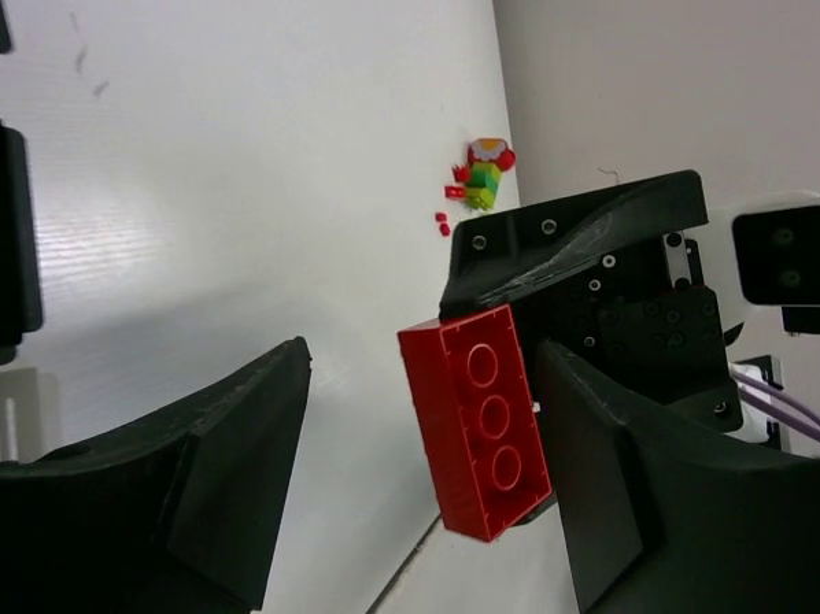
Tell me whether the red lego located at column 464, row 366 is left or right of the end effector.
right
